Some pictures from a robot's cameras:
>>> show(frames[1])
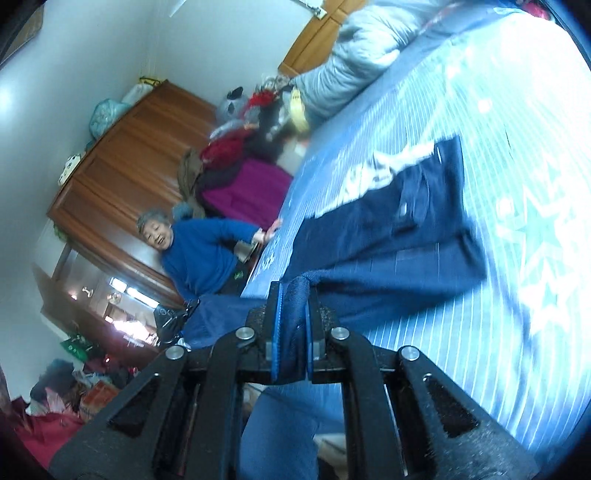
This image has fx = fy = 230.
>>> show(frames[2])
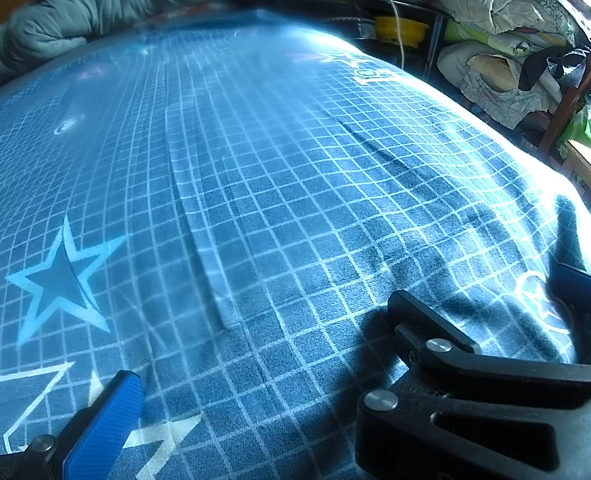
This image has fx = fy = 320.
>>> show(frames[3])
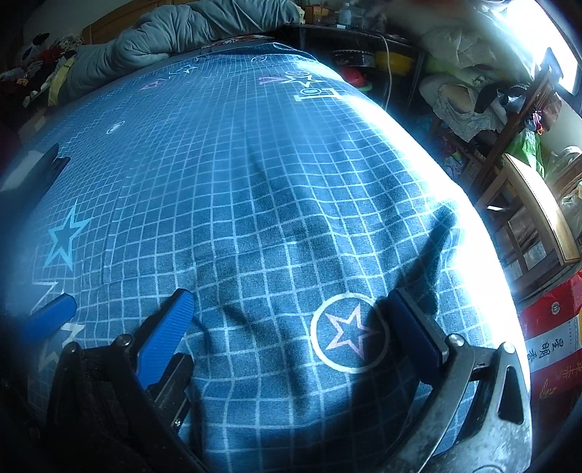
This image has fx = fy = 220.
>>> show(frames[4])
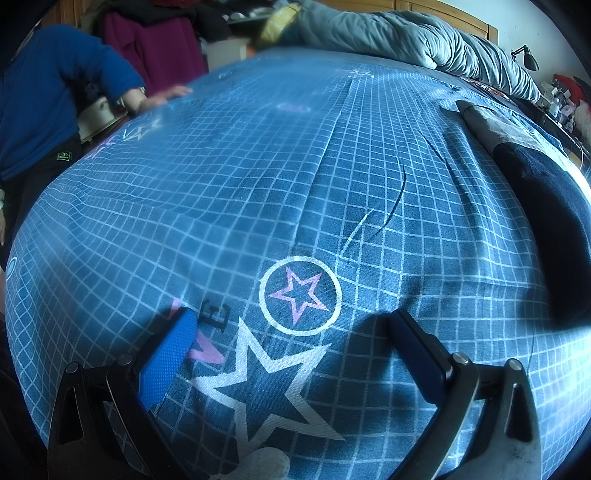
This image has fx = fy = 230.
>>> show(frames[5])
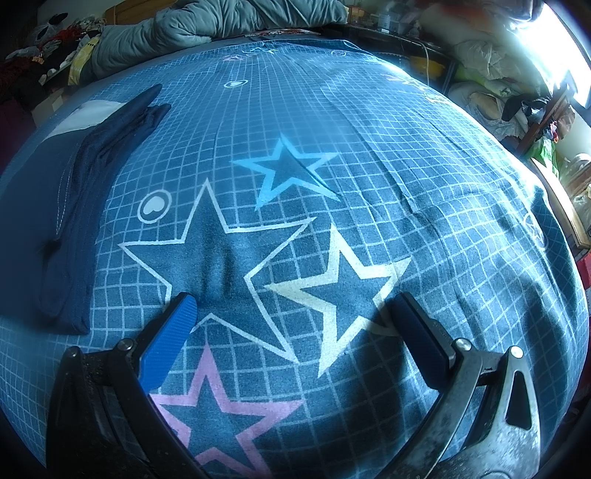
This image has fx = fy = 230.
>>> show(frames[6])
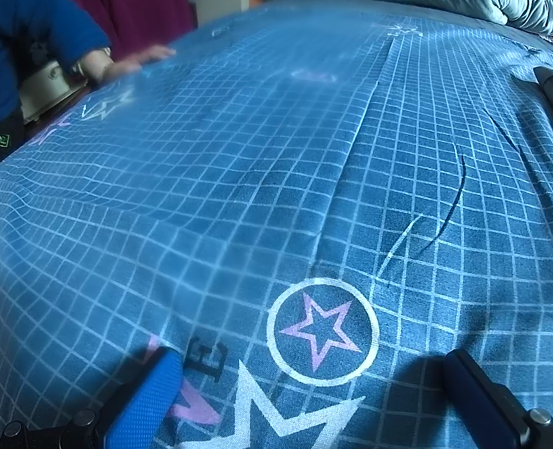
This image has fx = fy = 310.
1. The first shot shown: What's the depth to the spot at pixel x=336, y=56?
103.0 centimeters
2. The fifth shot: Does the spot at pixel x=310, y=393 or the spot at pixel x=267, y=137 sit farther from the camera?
the spot at pixel x=267, y=137
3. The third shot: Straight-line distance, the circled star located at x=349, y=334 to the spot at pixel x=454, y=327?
6.0 centimeters
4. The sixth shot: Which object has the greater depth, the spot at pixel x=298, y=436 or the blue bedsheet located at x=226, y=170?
the blue bedsheet located at x=226, y=170
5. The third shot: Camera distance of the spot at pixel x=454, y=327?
8.8 centimeters
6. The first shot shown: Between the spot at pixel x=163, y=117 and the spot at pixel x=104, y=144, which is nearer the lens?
the spot at pixel x=104, y=144
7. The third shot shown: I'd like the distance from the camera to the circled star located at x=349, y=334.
9.7 centimeters
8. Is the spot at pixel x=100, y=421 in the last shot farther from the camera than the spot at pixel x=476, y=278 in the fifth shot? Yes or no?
no
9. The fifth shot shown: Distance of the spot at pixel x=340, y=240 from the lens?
11.4 centimeters
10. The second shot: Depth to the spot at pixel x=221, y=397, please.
10.5 centimeters
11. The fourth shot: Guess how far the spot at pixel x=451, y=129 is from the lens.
23.7 centimeters
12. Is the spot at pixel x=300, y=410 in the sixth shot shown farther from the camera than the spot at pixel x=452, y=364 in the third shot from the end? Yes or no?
yes
